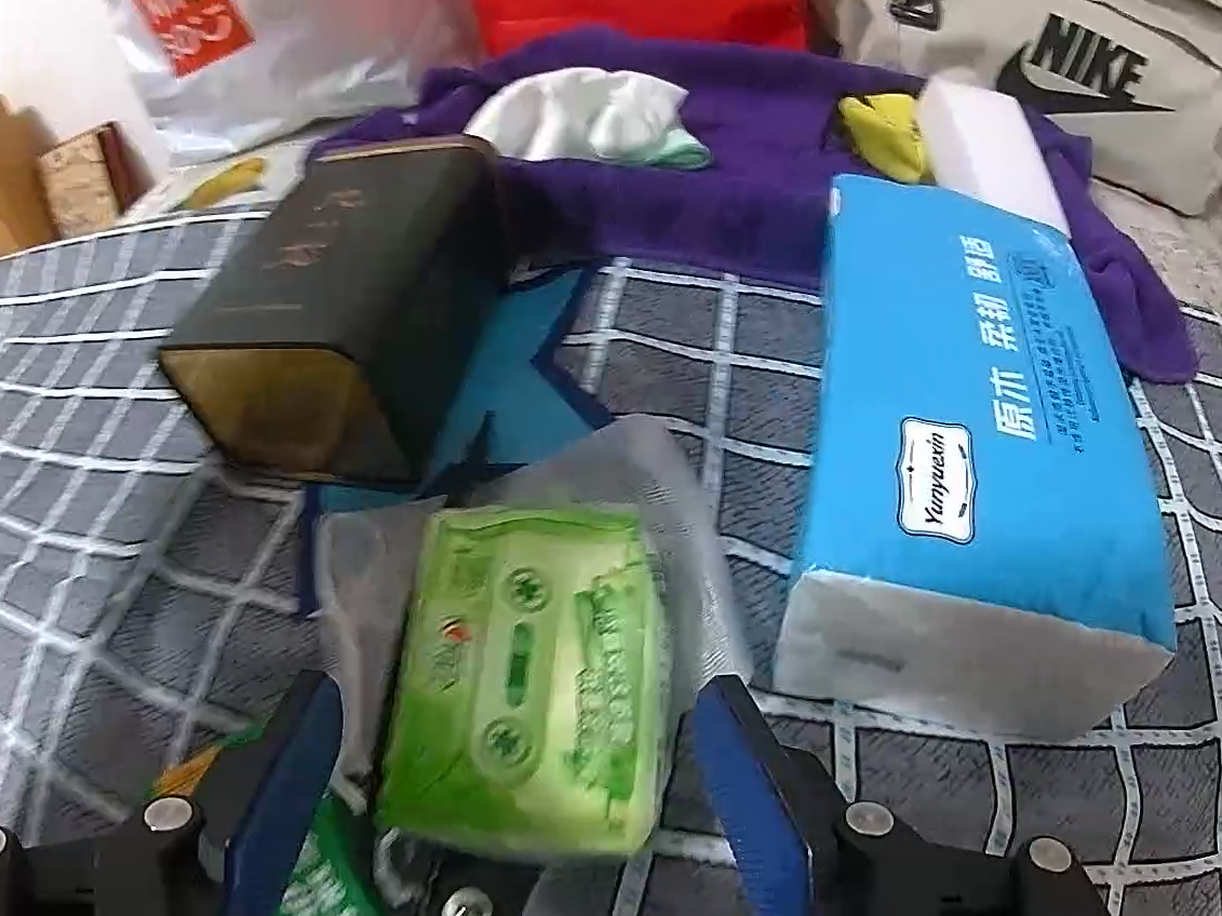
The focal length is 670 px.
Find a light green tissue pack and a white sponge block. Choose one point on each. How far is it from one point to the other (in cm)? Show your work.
Light green tissue pack: pixel (525, 741), depth ≈ 12.0 cm
White sponge block: pixel (981, 146), depth ≈ 19.6 cm
Gap across the image ≈ 27.5 cm
Depth gap = 19.6 - 12.0 = 7.6 cm
Straight-line distance = √(gap across the image² + depth gap²) = √(27.5² + 7.6²) = 28.5 cm
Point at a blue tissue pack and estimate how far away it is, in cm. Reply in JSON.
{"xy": [981, 576], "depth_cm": 9.5}
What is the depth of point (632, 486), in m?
0.181
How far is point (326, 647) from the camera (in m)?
0.171
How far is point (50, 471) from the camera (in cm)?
24.6
